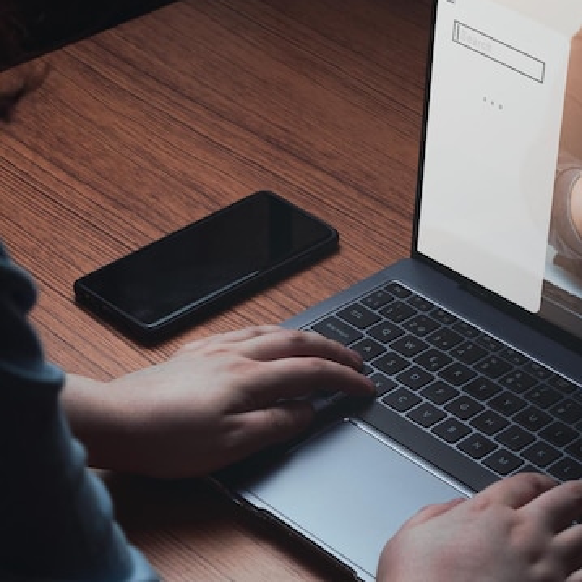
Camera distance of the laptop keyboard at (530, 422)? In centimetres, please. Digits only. 114.9
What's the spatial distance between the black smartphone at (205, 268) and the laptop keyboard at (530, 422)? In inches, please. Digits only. 8.8
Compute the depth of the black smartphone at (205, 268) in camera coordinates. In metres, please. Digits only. 1.253
